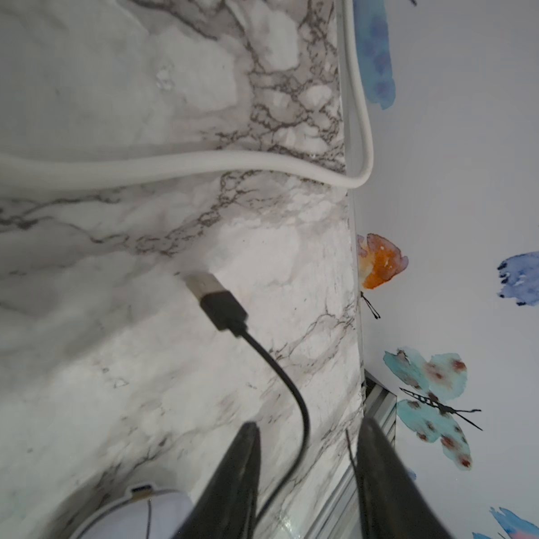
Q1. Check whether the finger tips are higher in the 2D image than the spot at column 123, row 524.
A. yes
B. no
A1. A

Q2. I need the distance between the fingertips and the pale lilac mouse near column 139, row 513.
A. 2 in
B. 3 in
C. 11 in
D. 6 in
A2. B

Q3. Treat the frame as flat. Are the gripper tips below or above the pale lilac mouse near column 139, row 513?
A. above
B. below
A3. A

